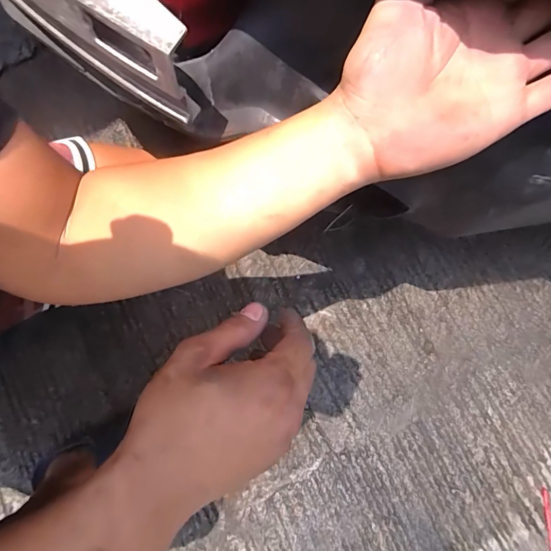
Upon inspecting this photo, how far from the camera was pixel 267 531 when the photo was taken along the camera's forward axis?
2.112ft

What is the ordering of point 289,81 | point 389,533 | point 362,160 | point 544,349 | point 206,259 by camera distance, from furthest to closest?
1. point 544,349
2. point 389,533
3. point 289,81
4. point 206,259
5. point 362,160

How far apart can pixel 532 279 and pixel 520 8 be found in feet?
2.031

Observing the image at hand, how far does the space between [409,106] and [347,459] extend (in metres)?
0.596

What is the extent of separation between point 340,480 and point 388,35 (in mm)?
642

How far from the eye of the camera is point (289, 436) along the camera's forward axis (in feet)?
0.754

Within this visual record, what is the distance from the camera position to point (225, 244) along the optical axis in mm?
273

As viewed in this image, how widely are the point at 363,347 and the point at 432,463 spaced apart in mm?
209

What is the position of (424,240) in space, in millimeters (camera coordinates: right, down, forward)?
(270, -65, 743)

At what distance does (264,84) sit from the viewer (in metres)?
0.334

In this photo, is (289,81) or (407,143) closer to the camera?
(407,143)

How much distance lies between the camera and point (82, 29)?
0.288 metres

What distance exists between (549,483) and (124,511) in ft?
2.375

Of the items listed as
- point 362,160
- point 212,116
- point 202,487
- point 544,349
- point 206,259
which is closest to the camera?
point 202,487

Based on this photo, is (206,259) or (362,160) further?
(206,259)

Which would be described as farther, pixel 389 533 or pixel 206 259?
pixel 389 533

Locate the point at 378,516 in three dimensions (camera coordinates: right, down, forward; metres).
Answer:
(0.161, 0.380, 0.650)

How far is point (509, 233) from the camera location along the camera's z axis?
29.65 inches

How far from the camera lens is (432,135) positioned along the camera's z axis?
227 millimetres

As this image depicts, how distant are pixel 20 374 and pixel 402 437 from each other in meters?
0.656

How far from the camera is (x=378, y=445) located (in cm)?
67.4

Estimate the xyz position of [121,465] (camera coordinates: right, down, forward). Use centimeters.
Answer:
(-7.9, 9.6, 20.3)

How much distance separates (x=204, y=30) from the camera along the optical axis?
1.202 feet
